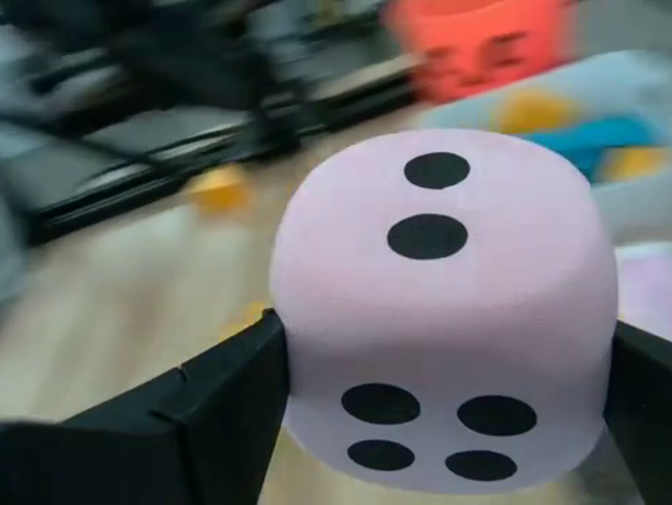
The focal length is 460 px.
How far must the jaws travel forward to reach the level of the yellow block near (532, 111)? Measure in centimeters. In the pointing direction, the distance still to close between the jaws and the yellow block near (532, 111) is 31.4 cm.
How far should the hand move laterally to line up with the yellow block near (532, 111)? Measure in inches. The sideways correction needed to align the end effector with the yellow block near (532, 111) is 4.0 in right.
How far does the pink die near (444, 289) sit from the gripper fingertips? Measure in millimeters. The straight-line distance between the gripper tips and the pink die near (444, 289) is 28 mm.
